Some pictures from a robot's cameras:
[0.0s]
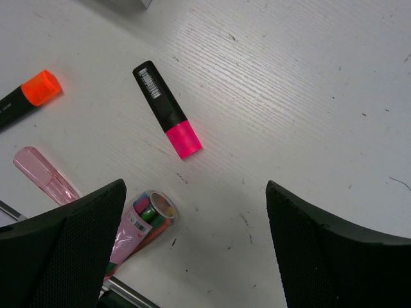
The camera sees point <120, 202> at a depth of 140 millimetres.
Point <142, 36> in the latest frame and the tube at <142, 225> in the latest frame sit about 193 millimetres from each other.
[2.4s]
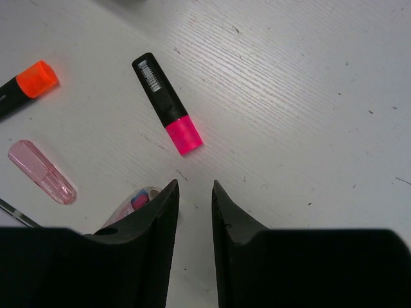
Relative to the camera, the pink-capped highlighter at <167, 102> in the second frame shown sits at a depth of 245 millimetres.
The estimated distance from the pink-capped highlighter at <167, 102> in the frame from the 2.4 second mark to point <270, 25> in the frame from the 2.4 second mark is 123 millimetres.
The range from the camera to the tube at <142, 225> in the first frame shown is 233 millimetres.
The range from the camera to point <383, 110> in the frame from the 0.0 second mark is 245 millimetres.
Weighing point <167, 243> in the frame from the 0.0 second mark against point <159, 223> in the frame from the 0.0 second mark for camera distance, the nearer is point <159, 223> in the frame from the 0.0 second mark.
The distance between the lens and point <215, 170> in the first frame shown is 268 millimetres.
